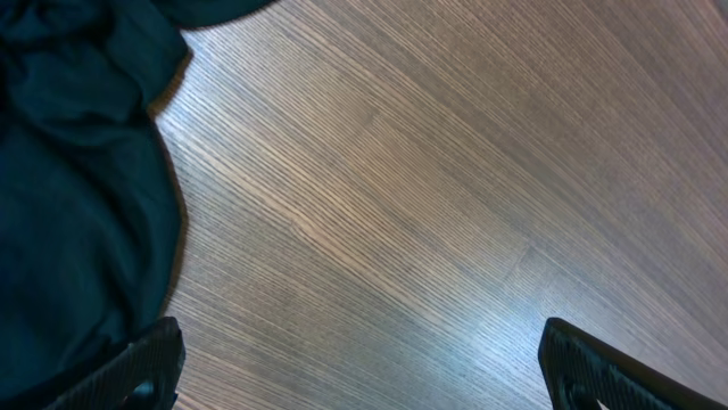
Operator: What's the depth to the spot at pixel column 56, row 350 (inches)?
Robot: 7.7 in.
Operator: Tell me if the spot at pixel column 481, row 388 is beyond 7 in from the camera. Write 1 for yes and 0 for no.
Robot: 1
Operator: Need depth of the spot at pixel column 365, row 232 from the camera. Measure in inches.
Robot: 10.1 in.
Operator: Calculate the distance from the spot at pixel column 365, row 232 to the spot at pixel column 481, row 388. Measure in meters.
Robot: 0.162 m.
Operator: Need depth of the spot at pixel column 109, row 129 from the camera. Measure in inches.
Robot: 7.7 in.
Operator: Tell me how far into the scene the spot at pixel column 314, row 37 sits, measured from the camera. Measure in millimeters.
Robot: 238 mm.
